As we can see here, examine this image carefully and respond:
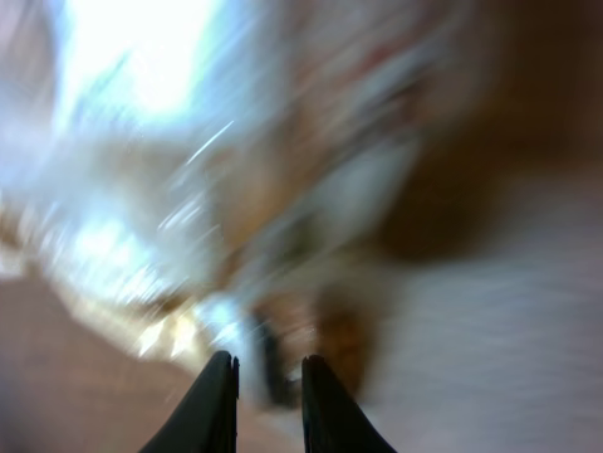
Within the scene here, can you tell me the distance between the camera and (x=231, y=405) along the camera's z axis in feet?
0.269

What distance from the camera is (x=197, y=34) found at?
0.311ft

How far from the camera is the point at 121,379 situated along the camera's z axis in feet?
0.618

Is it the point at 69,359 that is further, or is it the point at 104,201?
the point at 69,359

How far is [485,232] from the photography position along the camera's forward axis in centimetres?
9.2

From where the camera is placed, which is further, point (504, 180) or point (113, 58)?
point (113, 58)

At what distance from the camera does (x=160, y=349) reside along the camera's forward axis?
0.163m

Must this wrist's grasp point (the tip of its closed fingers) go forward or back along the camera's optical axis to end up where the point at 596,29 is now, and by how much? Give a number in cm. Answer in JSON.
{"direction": "back", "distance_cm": 2.5}

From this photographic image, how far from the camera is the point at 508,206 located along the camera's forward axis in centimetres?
8.8

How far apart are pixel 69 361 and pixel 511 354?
0.656 ft

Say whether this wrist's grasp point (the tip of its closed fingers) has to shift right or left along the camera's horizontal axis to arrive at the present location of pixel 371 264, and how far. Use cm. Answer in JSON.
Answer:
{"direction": "right", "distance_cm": 2.3}

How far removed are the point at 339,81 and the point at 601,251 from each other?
6.4 cm

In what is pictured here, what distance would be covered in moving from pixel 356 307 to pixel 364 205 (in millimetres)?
32

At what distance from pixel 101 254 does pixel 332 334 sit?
90mm

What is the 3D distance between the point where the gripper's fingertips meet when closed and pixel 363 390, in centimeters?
4.7

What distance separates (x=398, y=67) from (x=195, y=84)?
5.0 cm

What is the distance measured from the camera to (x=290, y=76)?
0.091 meters

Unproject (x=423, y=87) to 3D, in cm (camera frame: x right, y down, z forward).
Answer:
(2.5, -2.8, 8.3)

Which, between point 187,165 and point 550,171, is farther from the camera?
point 187,165

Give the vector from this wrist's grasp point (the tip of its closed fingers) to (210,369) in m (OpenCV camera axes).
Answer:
(-0.013, -0.006, -0.013)

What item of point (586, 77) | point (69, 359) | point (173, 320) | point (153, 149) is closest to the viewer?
point (586, 77)

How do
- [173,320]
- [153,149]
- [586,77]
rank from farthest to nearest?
[173,320]
[153,149]
[586,77]

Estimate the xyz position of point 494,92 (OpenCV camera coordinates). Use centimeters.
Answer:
(3.7, -2.6, 7.9)

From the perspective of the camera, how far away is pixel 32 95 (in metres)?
0.124

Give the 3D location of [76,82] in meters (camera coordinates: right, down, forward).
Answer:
(-0.066, -0.042, 0.115)

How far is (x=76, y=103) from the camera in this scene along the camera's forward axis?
119 millimetres
